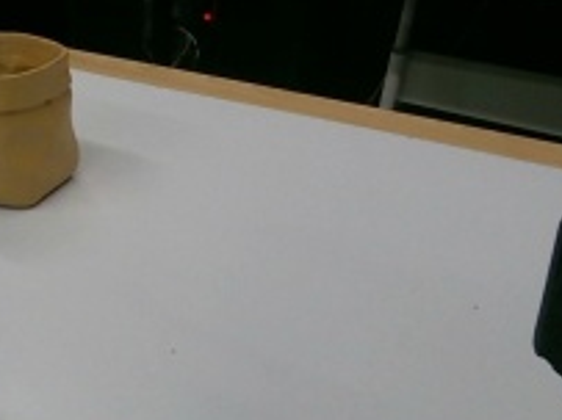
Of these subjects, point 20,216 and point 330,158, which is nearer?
point 20,216

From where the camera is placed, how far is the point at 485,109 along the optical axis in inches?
66.04

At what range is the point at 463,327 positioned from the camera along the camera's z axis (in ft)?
0.89

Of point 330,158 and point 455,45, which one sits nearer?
point 330,158

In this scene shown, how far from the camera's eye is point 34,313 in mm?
246

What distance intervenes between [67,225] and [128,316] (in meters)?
0.08

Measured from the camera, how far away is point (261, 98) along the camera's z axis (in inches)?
21.16

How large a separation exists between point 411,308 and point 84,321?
144 millimetres

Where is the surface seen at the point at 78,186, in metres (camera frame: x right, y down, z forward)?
(-0.118, -0.014, 0.338)

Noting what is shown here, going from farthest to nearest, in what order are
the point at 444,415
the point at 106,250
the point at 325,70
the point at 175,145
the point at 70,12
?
the point at 325,70 → the point at 70,12 → the point at 175,145 → the point at 106,250 → the point at 444,415

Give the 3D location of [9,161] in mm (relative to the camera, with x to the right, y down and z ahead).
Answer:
(-140, -25, 294)

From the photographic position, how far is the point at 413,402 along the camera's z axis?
0.764 feet

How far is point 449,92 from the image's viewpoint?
1691mm

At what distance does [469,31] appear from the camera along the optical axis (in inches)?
64.19

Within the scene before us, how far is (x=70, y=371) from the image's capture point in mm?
221

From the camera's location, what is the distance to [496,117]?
1.68 metres

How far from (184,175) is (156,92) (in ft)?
0.46

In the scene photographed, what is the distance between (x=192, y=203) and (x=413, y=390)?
0.16 meters

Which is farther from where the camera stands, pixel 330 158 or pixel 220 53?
pixel 220 53

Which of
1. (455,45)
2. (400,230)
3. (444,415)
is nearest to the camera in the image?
(444,415)

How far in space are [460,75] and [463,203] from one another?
1.39 meters

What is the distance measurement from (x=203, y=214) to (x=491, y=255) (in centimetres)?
14.9

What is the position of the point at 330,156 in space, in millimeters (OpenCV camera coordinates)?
(31, -35, 404)
